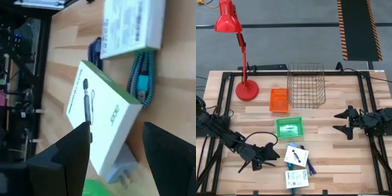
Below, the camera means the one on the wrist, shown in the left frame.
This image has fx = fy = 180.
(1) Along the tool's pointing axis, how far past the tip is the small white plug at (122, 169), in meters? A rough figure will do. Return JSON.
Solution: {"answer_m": 0.06}
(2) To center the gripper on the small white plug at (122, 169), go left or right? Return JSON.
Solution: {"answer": "right"}
